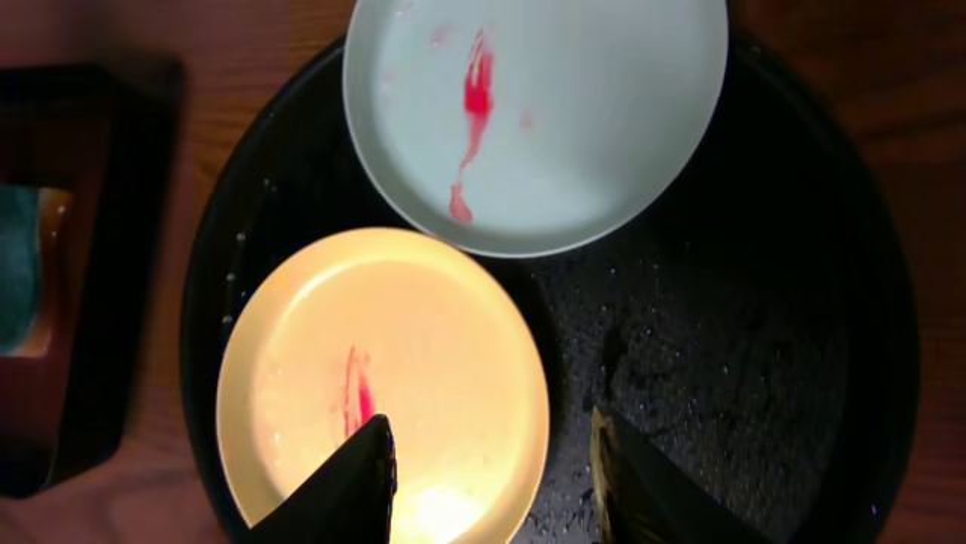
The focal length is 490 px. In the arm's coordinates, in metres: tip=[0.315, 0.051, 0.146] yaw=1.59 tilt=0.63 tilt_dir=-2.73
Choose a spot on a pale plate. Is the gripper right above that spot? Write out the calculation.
Pale plate: pixel (378, 295)
Where the gripper would land: (563, 387)
Error right in the picture ≈ -0.100 m
Error up in the picture ≈ 0.047 m
Picture right, in the arm's axes = (cos(yaw), sin(yaw)) = (cos(1.59), sin(1.59)) = (-0.019, 1.000)
Picture up, in the arm's axes = (-sin(yaw), cos(yaw)) = (-1.000, -0.019)
Move = error right * picture right + error up * picture up = -0.100 * (-0.019, 1.000) + 0.047 * (-1.000, -0.019) = (-0.045, -0.101) m
Target = tip + move = (0.315, 0.051) + (-0.045, -0.101) = (0.270, -0.050) m
Distance to move = sqrt((-0.045)^2 + (-0.101)^2) = 0.111 m
Lined up (within 0.02 m)? 0.111 >= 0.02, so no
